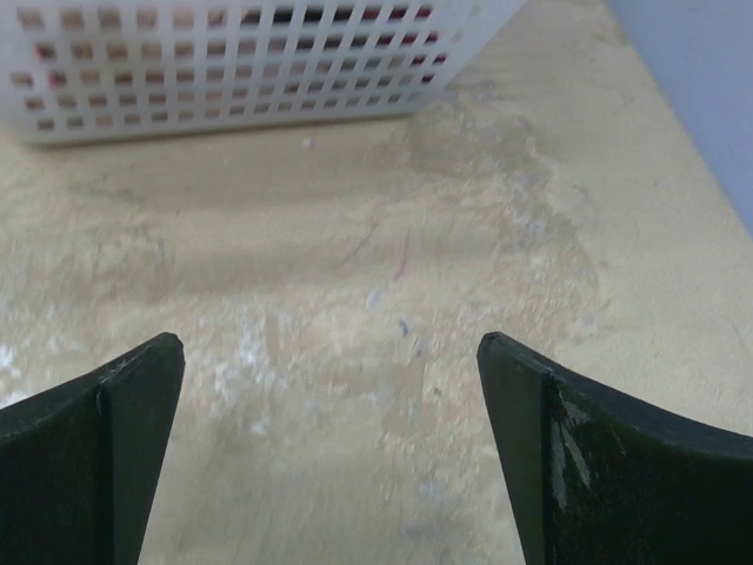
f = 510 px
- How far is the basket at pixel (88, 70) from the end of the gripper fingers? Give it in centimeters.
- 11.9 centimeters
